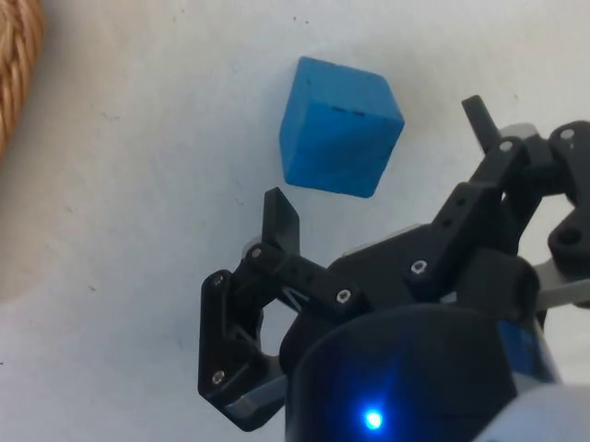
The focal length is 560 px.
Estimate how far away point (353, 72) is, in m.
0.301
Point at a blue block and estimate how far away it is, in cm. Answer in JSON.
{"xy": [339, 128], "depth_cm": 27.0}
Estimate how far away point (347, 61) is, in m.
0.303
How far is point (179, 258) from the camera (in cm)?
38.3
